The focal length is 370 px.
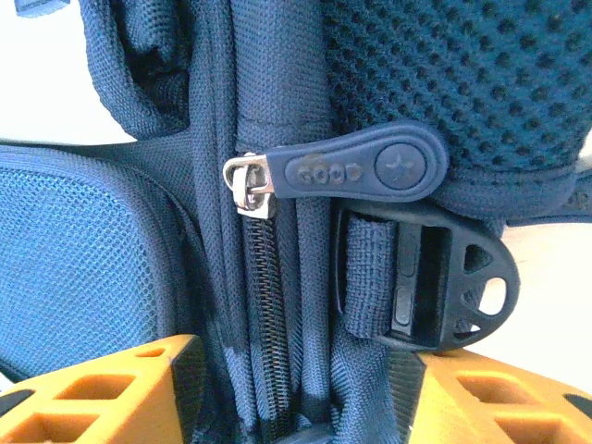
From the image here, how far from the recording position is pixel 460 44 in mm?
66

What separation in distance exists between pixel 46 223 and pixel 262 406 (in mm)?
82

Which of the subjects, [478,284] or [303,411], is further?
[303,411]

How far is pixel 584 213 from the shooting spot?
0.086m

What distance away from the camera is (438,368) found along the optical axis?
0.071 m

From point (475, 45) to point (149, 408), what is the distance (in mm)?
86

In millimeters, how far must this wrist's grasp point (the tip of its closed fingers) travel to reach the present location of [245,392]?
19

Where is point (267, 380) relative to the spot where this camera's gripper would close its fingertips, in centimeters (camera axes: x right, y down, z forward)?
(-0.8, 0.8, 0.1)

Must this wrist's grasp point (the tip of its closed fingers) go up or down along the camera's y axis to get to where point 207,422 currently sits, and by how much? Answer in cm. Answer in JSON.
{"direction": "down", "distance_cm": 2.6}

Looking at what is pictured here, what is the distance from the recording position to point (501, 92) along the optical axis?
64 millimetres

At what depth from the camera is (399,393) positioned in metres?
0.086

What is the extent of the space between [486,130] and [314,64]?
36mm

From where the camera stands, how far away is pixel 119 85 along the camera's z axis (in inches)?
3.29

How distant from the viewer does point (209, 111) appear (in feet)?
0.274

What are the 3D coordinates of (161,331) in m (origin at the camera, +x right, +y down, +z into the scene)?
(-0.035, 0.030, 0.097)

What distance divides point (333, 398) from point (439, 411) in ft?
0.132

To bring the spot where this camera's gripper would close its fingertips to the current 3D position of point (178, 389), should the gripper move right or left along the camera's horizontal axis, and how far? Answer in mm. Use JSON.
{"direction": "left", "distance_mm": 25}

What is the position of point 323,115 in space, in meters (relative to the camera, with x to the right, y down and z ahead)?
(0.006, -0.023, 0.080)

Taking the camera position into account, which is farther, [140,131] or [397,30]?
[140,131]

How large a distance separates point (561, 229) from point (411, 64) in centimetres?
5.5

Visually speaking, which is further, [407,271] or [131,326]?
[131,326]

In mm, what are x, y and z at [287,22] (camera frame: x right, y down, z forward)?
(-1, -39, 71)

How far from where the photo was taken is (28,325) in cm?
12.2

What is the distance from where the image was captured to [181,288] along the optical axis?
0.099 m
